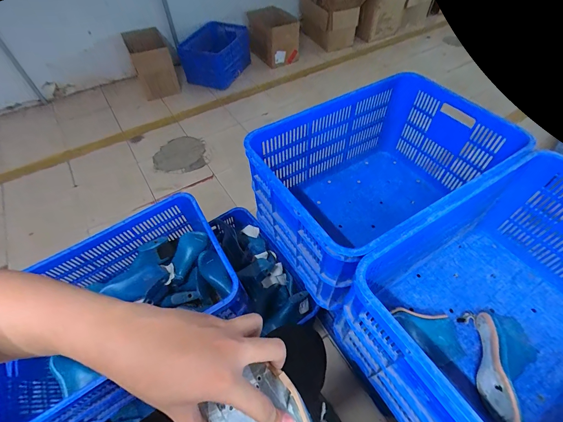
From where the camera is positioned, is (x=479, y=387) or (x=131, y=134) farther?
(x=131, y=134)

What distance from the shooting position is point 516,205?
2.582ft

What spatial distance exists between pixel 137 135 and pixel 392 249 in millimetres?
2322

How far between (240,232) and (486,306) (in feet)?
3.178

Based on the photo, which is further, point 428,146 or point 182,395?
point 428,146

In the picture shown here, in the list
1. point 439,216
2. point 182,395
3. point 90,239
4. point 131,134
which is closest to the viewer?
point 182,395

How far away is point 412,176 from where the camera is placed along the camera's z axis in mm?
1046

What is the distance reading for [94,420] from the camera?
0.850 m

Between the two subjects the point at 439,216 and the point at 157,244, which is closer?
the point at 439,216

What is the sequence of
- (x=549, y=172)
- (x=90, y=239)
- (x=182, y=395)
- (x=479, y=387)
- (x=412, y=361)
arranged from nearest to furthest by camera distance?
(x=182, y=395)
(x=412, y=361)
(x=479, y=387)
(x=549, y=172)
(x=90, y=239)

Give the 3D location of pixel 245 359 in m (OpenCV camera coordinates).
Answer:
(-0.033, 0.134, 0.256)

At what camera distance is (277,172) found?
877 mm

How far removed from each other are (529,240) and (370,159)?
1.778 ft

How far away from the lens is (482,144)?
82.0 centimetres

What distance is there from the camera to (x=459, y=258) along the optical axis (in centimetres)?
83.9

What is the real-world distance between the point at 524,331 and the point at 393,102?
0.749m

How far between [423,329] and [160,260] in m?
0.865

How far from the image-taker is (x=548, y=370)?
65.6cm

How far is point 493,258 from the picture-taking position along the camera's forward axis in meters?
0.844

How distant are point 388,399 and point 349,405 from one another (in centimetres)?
71.1

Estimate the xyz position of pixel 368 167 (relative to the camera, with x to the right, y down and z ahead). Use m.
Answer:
(0.331, -0.166, 1.074)

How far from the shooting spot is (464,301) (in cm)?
77.2

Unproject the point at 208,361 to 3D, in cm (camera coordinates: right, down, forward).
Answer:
(-6.0, 12.3, 23.1)
